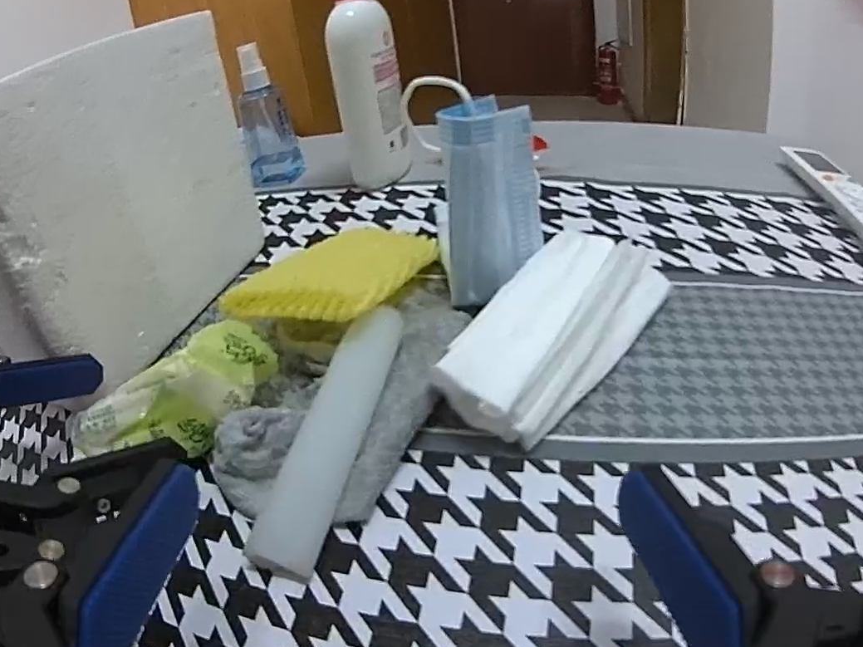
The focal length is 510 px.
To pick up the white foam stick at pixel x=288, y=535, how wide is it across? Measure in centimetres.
2.2

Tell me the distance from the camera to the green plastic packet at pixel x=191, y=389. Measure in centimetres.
17.2

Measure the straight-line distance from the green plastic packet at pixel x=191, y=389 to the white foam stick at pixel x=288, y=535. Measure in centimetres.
6.5

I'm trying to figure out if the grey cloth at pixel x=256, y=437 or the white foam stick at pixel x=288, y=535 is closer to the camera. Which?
white foam stick

